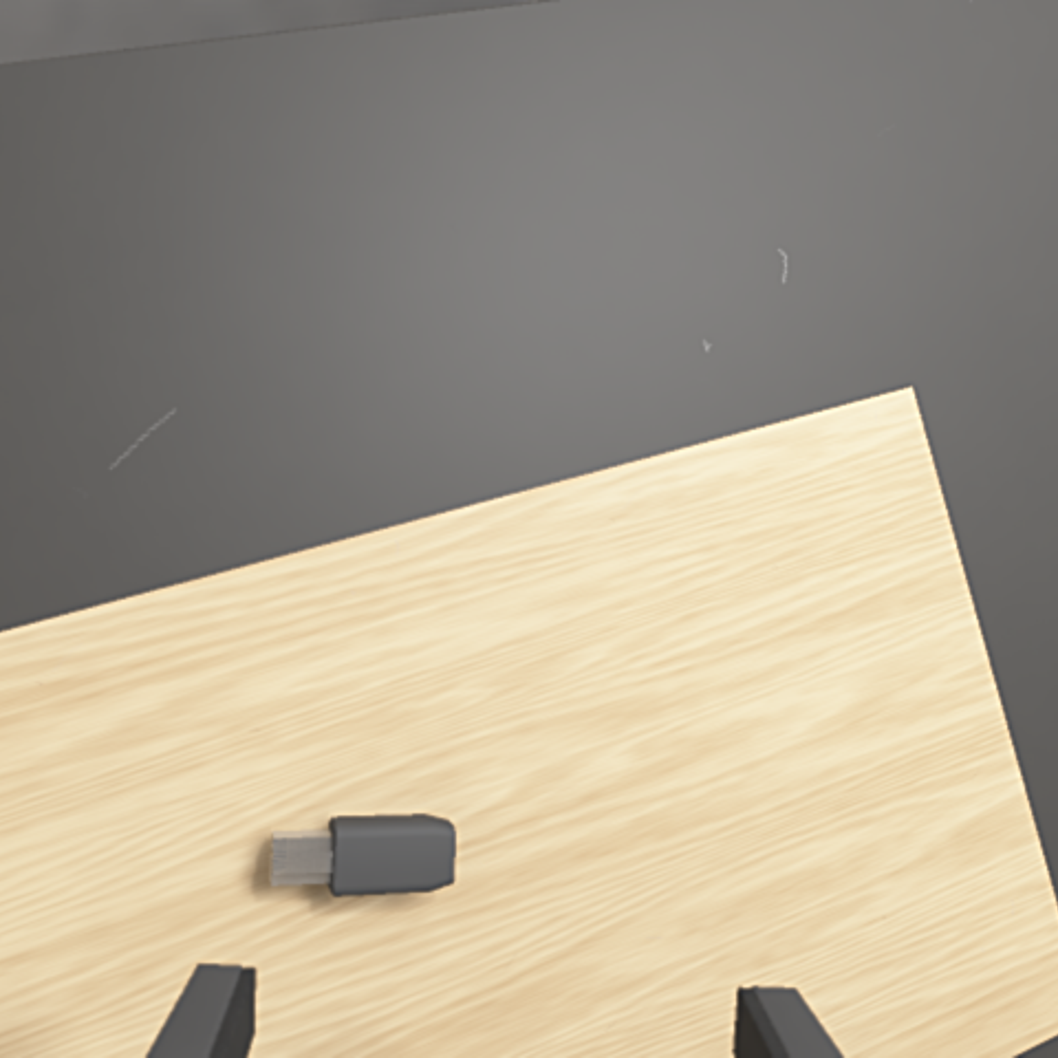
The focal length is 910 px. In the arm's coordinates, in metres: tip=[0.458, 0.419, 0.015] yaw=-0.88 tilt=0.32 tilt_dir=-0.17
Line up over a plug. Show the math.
Plug: pixel (369, 854)
Spot straight below the gripper: (394, 860)
Error right in the image ≈ -0.007 m
Error up in the image ≈ 0.002 m
Image right, in the arm's axes = (cos(yaw), sin(yaw)) = (cos(-0.88), sin(-0.88)) = (0.637, -0.771)
Image up, in the arm's axes = (-sin(yaw), cos(yaw)) = (0.771, 0.637)
Move = error right × image right + error up × image up = -0.007 × (0.637, -0.771) + 0.002 × (0.771, 0.637) = (-0.003, 0.007) m
New position = tip + move = (0.458, 0.419) + (-0.003, 0.007) = (0.455, 0.426) m
Distance to move = √((-0.003)² + 0.007²) = 0.008 m
Lined up to begin with (within 0.02 m)? 0.008 < 0.02, so yes
